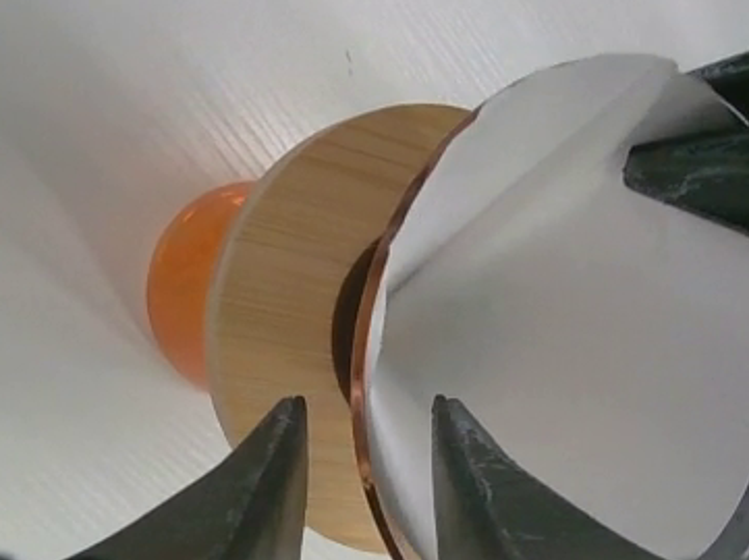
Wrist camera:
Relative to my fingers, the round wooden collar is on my left.
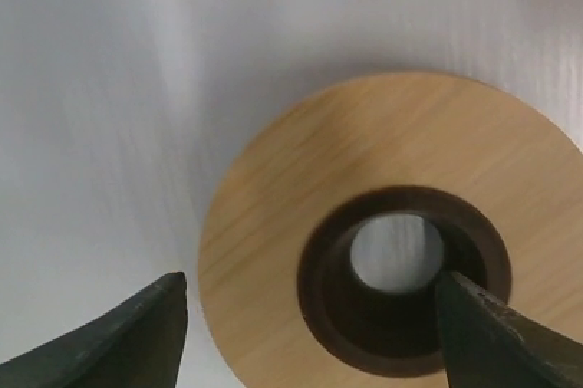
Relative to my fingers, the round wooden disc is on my right.
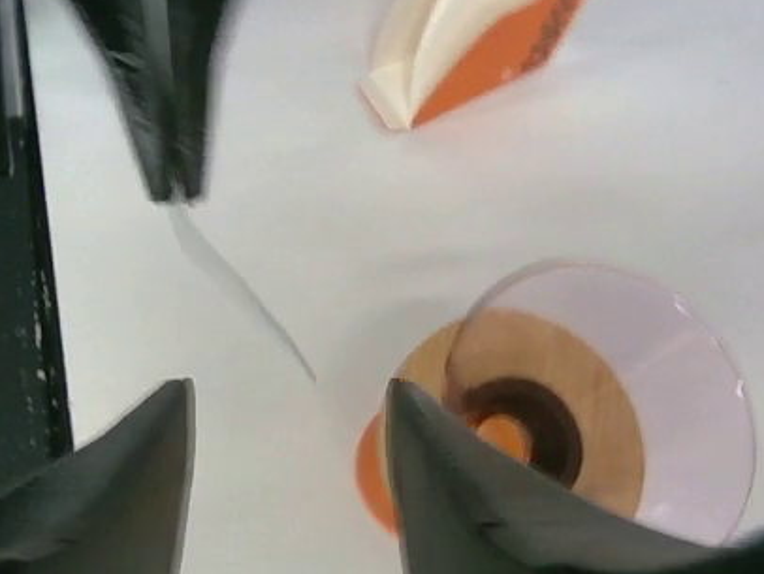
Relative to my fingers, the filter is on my right.
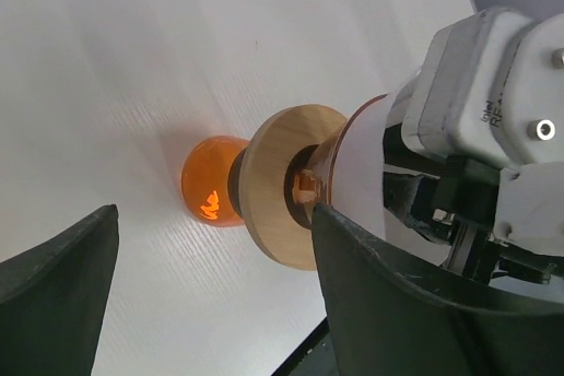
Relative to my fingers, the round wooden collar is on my right.
